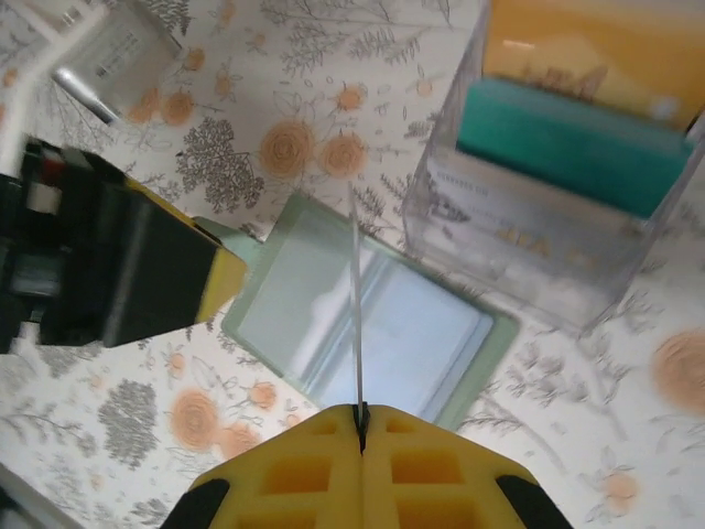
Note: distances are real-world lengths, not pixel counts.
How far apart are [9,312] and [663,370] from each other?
10.61 inches

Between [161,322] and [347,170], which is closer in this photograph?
[161,322]

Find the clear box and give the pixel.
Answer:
(441, 211)

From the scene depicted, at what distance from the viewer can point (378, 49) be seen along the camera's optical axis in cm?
27.3

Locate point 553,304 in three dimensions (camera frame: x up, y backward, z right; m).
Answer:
(-0.021, -0.221, 0.102)

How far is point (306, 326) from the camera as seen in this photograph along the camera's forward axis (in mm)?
269

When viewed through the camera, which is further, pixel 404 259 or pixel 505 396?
pixel 404 259

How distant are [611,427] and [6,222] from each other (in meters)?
0.264

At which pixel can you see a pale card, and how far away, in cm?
(518, 226), 19.6 cm

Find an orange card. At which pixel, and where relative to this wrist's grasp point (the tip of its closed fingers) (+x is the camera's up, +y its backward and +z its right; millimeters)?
(595,50), offset (117, -68, 90)

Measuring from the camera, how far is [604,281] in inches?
7.22

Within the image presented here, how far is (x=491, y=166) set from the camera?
185 millimetres

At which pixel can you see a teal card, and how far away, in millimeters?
[567,149], 173 millimeters

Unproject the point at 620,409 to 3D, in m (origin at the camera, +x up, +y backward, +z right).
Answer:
(-0.071, -0.207, 0.129)

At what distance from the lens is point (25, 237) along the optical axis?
141 millimetres

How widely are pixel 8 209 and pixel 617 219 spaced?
216 millimetres

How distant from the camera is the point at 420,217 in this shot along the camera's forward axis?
249mm

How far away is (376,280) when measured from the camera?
25.7cm

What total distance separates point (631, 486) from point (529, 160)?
161 mm

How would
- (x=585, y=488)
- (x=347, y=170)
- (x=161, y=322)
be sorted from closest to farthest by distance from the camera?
(x=161, y=322)
(x=585, y=488)
(x=347, y=170)

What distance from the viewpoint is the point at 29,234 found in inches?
5.60
